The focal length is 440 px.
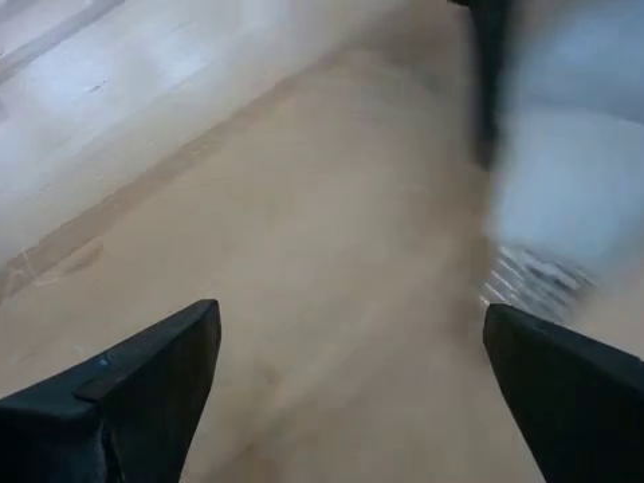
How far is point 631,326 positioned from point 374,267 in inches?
3.06

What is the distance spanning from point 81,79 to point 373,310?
19.2 cm

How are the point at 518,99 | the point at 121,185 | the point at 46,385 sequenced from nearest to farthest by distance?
1. the point at 46,385
2. the point at 518,99
3. the point at 121,185

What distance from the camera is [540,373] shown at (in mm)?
85

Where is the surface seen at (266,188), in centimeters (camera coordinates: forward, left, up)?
(17.2, 2.2, 2.1)

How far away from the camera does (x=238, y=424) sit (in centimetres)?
12.6

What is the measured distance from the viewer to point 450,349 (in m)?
0.133

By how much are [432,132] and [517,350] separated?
0.362ft

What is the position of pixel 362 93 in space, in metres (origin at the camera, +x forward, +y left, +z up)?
(0.195, -0.018, 0.066)

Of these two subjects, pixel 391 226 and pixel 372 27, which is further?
pixel 372 27

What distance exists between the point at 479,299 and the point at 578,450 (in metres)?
0.069

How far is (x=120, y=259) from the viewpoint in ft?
0.523

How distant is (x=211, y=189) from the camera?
0.174m

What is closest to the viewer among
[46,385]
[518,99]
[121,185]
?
[46,385]

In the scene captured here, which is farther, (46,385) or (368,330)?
(368,330)

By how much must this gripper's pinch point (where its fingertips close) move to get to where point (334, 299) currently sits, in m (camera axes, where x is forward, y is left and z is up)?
(0.035, 0.001, 0.001)

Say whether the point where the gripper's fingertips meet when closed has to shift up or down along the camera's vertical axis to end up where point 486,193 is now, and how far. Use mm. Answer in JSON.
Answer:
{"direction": "up", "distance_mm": 37}

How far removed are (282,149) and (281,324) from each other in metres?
0.077

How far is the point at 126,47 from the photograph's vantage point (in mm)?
230

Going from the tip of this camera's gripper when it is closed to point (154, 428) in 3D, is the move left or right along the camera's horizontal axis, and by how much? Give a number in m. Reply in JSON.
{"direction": "left", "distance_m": 0.033}

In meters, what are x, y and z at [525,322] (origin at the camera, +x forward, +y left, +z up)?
(0.092, -0.042, -0.017)

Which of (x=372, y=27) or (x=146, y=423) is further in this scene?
(x=372, y=27)

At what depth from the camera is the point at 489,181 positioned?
164 mm

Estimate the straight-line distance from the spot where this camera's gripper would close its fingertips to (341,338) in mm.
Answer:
30

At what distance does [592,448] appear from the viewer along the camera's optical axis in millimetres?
72

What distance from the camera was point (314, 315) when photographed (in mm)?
142

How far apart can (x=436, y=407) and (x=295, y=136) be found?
0.119 m
